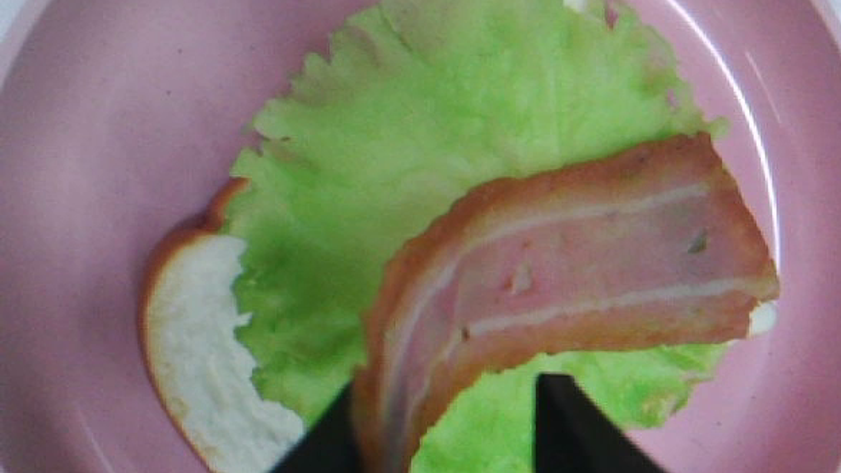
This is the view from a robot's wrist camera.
[INFO] tool-frame planar gripper move to the lettuce: 0.1 inches right; 2.0 inches up
[INFO] the plate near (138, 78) offset from gripper (L/R): 2.7 inches left
[INFO] forward distance from the gripper tips along the gripper's pointing direction to the lettuce: 2.1 inches
[INFO] remaining gripper advance to the plate: 2.3 inches
